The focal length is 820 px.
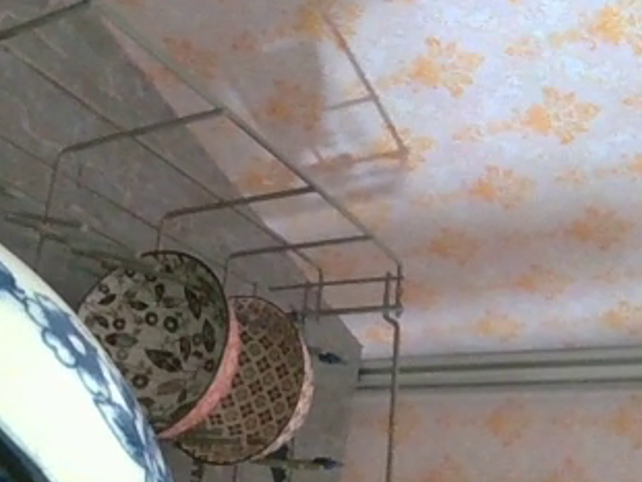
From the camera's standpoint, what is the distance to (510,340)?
91.9 cm

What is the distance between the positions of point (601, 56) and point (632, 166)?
11.8cm

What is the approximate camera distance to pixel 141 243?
0.631m

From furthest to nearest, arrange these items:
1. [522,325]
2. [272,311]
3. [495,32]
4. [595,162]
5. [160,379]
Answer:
[522,325], [595,162], [495,32], [272,311], [160,379]

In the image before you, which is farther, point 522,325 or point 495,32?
point 522,325

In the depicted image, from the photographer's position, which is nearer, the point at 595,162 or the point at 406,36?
the point at 406,36

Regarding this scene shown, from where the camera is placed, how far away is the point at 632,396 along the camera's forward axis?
2.892 ft

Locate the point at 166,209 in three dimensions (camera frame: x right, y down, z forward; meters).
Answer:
(-0.128, -0.026, 0.665)

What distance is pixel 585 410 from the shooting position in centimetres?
89.2

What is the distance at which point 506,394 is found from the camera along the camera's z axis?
939 mm

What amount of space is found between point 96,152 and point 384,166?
254 millimetres

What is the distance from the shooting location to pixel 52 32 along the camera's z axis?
0.570 metres

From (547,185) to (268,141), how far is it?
9.21 inches

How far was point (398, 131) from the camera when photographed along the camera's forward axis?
68.9cm

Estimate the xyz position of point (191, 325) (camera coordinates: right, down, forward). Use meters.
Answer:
(-0.082, 0.054, 0.508)

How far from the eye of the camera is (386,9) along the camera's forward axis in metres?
0.592

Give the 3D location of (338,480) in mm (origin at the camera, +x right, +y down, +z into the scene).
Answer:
(18, 261, 888)

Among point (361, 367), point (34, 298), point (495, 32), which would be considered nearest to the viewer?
point (34, 298)

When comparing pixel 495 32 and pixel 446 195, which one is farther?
pixel 446 195

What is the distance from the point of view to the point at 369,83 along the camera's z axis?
0.650 m

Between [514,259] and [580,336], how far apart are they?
0.146 meters

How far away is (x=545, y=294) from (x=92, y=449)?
2.653ft

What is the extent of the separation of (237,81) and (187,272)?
23.2 cm
